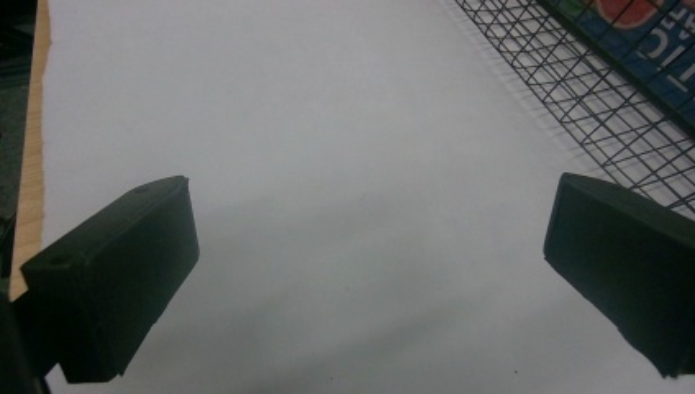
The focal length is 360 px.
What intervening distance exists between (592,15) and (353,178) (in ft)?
0.598

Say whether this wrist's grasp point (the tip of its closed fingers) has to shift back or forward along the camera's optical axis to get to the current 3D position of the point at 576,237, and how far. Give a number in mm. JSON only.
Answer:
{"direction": "back", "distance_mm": 31}

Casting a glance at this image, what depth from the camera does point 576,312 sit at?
124 mm

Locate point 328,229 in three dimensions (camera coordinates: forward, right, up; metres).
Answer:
(0.133, -0.007, -0.012)

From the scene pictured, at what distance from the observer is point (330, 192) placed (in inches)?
5.59

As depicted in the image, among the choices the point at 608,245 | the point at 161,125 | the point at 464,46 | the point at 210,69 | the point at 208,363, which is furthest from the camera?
the point at 464,46

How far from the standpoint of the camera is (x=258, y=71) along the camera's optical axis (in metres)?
0.176

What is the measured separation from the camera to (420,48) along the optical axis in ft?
0.642

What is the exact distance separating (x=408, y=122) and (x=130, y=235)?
0.422 feet

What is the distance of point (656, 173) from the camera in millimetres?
152

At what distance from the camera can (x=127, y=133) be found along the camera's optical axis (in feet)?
0.488

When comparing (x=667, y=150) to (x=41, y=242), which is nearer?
(x=41, y=242)

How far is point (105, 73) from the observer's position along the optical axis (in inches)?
6.55

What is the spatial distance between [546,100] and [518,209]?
0.238 ft

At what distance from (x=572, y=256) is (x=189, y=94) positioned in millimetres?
162

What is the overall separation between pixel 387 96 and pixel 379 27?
0.183 ft

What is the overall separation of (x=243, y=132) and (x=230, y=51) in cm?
5.6

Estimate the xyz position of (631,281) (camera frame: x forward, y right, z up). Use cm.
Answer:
(6.9, 5.5, -1.6)

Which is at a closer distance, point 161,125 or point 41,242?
point 41,242

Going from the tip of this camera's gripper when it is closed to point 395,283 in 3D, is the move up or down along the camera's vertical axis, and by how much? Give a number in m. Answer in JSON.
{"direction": "down", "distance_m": 0.028}

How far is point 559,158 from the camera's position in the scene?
0.162 m

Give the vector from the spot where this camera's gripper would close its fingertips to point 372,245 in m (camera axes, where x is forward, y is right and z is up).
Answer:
(0.020, -0.001, -0.016)

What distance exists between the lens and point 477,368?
11.2cm

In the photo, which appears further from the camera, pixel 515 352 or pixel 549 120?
pixel 549 120

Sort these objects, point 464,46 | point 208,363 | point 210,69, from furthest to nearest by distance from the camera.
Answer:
point 464,46
point 210,69
point 208,363

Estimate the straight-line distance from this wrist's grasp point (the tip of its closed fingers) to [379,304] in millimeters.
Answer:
35

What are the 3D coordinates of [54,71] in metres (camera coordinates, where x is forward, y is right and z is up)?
(0.164, -0.136, 0.059)
